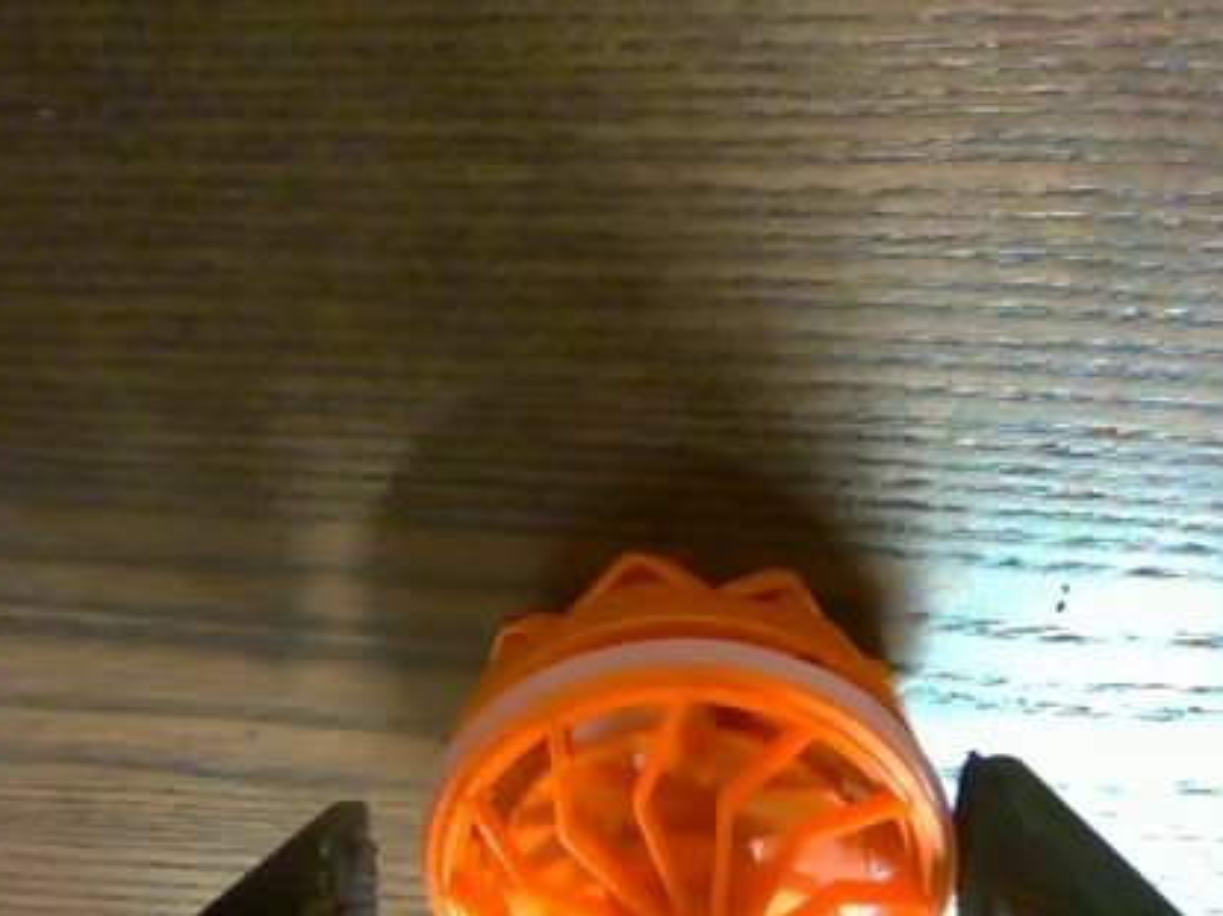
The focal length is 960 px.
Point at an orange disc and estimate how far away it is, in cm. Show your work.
Position in the image: (691, 840)
Opposite edges: (438, 792), (945, 801)
Size in pixels = √((945 − 438)² + (801 − 792)²) = 507 px
Actual size ≈ 4.6 cm
Depth = focal length × actual size / size in pixels = 960 × 4.6 / 507 = 8.7 cm
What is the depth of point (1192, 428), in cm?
9.6
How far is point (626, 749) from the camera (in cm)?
8.7
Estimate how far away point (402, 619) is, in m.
0.110
